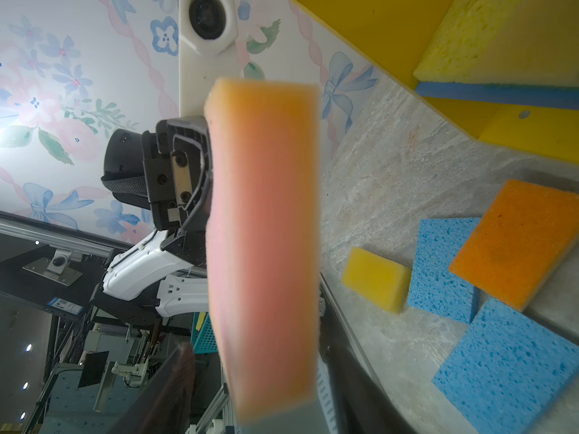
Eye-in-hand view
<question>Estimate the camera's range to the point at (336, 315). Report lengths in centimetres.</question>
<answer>The depth is 49.0 centimetres.</answer>
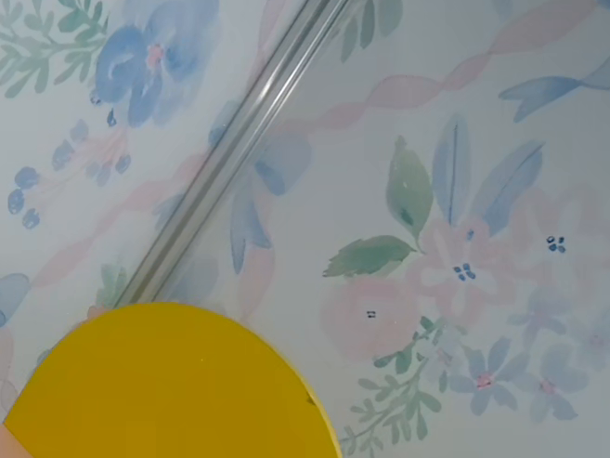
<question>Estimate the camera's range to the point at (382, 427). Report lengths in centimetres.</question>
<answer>The depth is 66.7 centimetres.</answer>
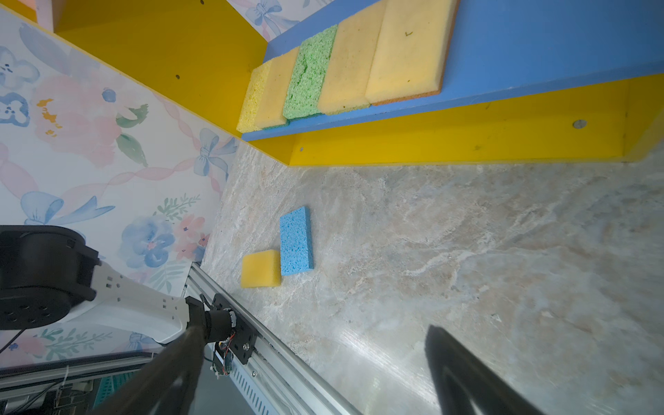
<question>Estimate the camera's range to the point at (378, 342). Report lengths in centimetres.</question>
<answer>The depth is 33.5 centimetres.</answer>
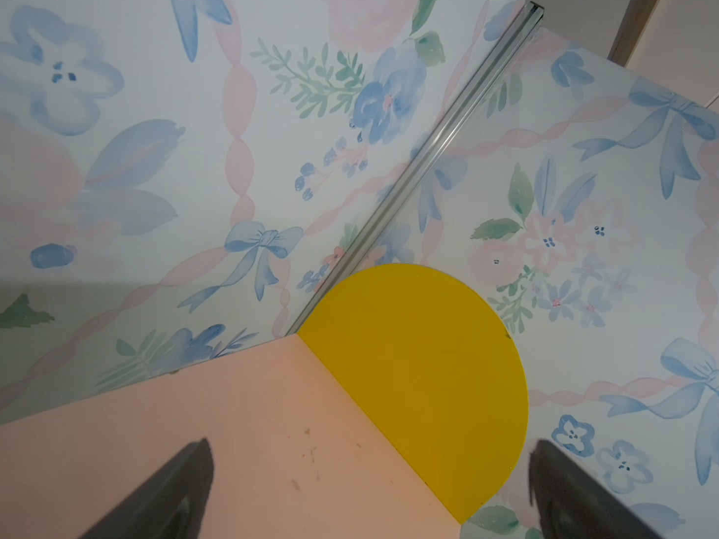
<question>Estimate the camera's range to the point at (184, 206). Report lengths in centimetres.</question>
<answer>The depth is 37.2 centimetres.</answer>
